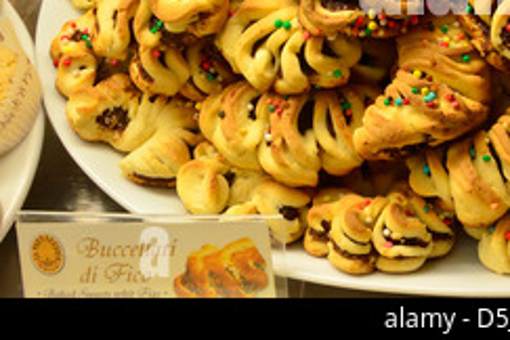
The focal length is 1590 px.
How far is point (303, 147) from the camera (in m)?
0.652
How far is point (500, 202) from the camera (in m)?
0.634
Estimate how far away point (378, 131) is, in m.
0.628
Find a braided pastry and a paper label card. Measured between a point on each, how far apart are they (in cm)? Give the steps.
Braided pastry: pixel (502, 160), depth ≈ 63.3 cm
Paper label card: pixel (145, 257), depth ≈ 61.0 cm
Gap across the image ≈ 14.2 cm
Depth gap = 63.3 − 61.0 = 2.3 cm
Distance = √(gap across the image² + depth gap²) = √(14.2² + 2.3²) = 14.4 cm
